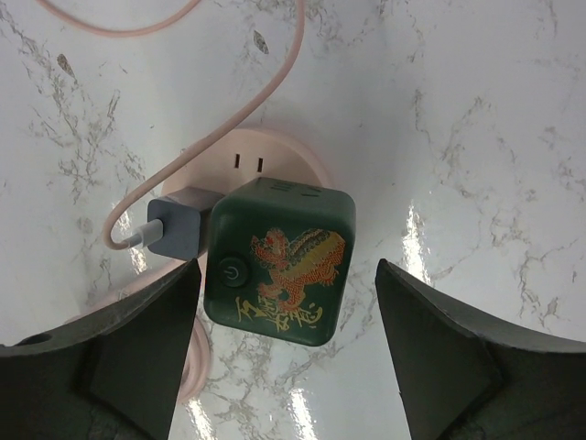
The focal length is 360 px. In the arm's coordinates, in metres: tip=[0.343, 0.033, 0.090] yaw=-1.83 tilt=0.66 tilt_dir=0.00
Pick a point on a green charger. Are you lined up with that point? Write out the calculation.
Green charger: pixel (284, 236)
Where the gripper would land, going straight down: (286, 270)
Error right in the picture ~ 0.001 m
Error up in the picture ~ 0.018 m
Picture right, in the arm's axes = (cos(yaw), sin(yaw)) = (cos(-1.83), sin(-1.83)) = (-0.256, -0.967)
Picture up, in the arm's axes = (-sin(yaw), cos(yaw)) = (0.967, -0.256)
Move = error right * picture right + error up * picture up = 0.001 * (-0.256, -0.967) + 0.018 * (0.967, -0.256) = (0.017, -0.006) m
Target = tip + move = (0.343, 0.033) + (0.017, -0.006) = (0.360, 0.027) m
Length of the move = sqrt(0.017**2 + (-0.006)**2) = 0.018 m
Lined up (within 0.02 m)? 0.018 < 0.02, so yes
